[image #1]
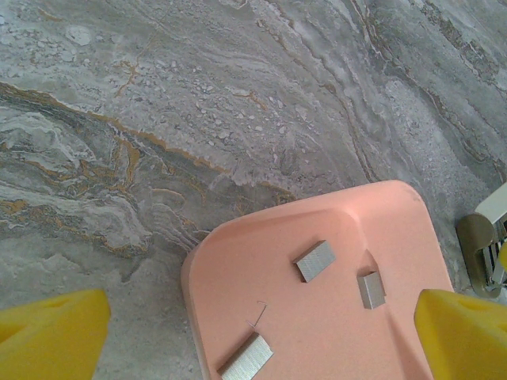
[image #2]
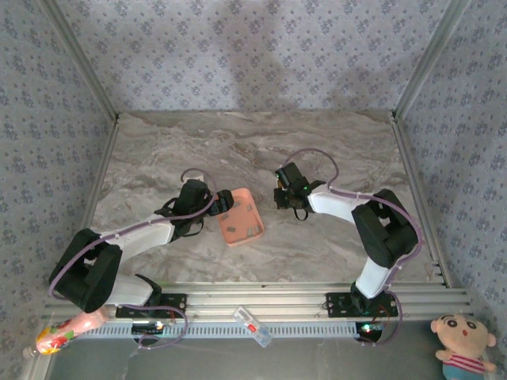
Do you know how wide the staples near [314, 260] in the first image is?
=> 1.4cm
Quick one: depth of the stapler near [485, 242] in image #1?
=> 22.5cm
